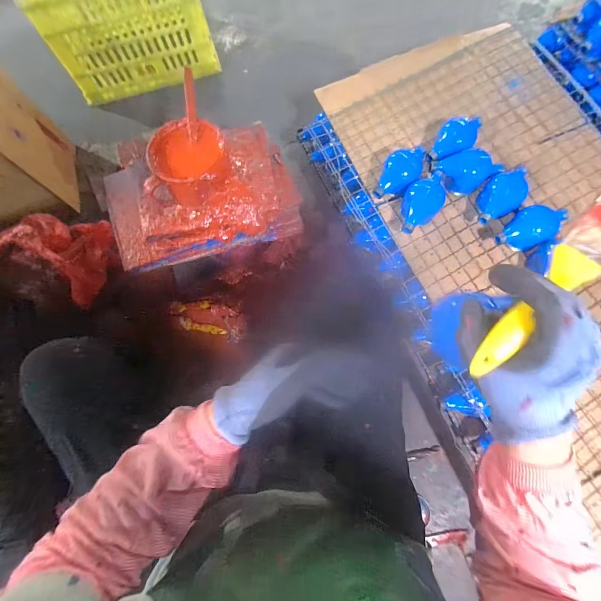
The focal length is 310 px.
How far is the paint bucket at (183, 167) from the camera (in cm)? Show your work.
Opposite edges: (185, 118), (185, 205)
True size: about 16.9 cm
Size in the image = 205 - 118 = 87 px
Distance = focal length * true size / size in the image = 310 * 16.9 / 87 = 60.2 cm
